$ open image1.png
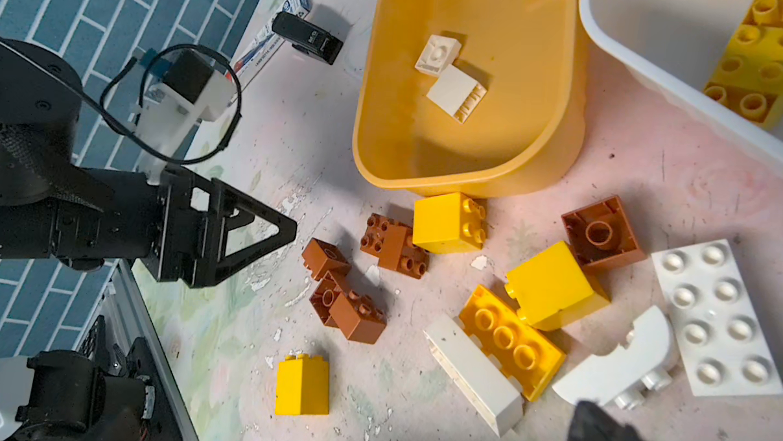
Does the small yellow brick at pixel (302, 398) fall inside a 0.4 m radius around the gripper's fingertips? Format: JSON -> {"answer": true}
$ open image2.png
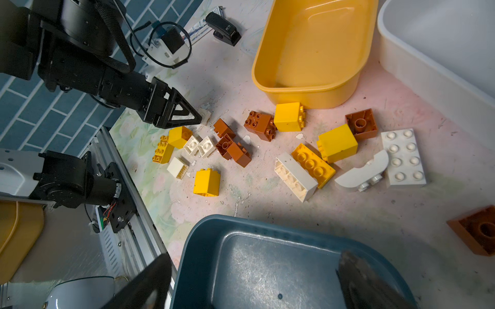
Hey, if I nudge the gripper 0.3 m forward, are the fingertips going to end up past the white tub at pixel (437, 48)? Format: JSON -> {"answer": true}
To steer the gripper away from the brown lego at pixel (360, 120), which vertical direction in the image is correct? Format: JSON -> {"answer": "down"}
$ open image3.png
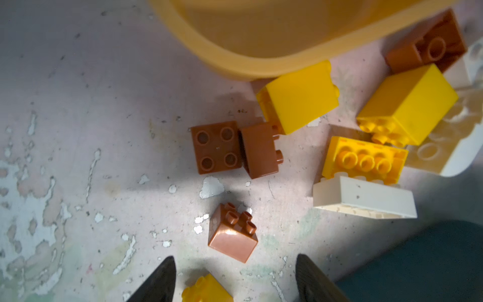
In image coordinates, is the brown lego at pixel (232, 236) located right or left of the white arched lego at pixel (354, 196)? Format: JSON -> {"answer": "left"}
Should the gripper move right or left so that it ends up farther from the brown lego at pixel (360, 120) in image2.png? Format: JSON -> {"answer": "left"}
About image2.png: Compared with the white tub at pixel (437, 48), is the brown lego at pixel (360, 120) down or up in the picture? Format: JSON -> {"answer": "down"}
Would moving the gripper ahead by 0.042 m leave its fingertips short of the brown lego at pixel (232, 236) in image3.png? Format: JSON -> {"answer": false}
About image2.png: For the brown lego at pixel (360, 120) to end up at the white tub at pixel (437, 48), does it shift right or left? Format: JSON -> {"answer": "right"}
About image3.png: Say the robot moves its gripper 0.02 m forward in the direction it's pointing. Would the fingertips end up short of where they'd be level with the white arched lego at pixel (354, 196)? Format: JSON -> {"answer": true}
